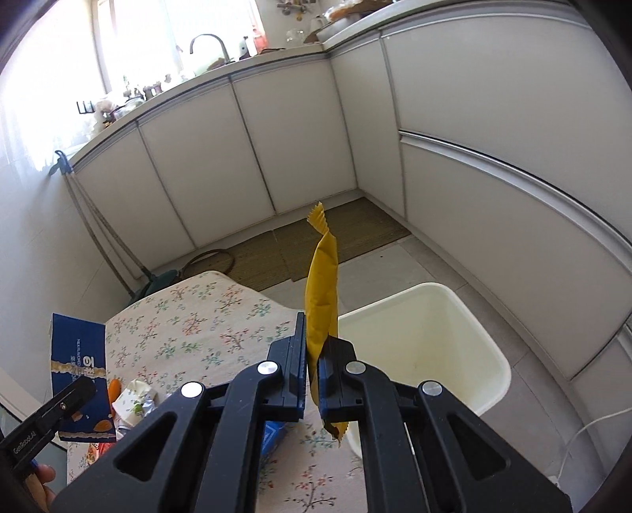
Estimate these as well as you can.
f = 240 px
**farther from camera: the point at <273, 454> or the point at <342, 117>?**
the point at <342, 117>

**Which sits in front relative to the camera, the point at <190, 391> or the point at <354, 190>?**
the point at <190, 391>

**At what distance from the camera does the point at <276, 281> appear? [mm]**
about 881mm

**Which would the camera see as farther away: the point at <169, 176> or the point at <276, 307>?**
the point at <169, 176>

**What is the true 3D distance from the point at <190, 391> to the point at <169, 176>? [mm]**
about 1022mm

